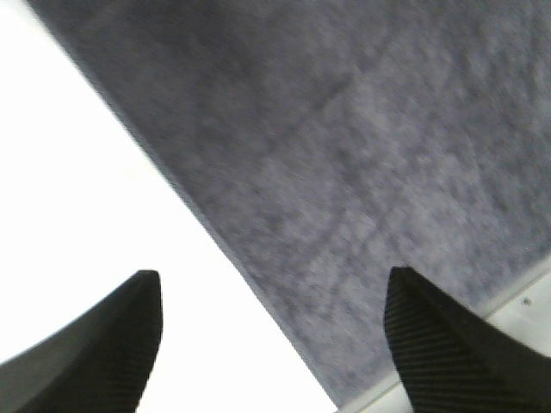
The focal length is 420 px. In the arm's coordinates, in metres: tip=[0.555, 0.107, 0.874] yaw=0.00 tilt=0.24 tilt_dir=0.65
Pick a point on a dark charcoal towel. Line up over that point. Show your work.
Dark charcoal towel: pixel (345, 139)
Spot straight below the gripper: (223, 188)
Offset right in the image: about 0.077 m
Offset up in the image: about 0.030 m
Image right, in the arm's axes = (cos(yaw), sin(yaw)) = (cos(0.00), sin(0.00)) = (1.000, 0.000)
Image up, in the arm's axes = (-sin(yaw), cos(yaw)) = (0.000, 1.000)
Move = offset right * image right + offset up * image up = 0.077 * (1.000, 0.000) + 0.030 * (0.000, 1.000) = (0.077, 0.030) m
New position = tip + move = (0.555, 0.107) + (0.077, 0.030) = (0.632, 0.137) m
Distance to move = sqrt(0.077^2 + 0.030^2) = 0.083 m
Lined up to begin with (within 0.02 m)? 0.083 >= 0.02, so no
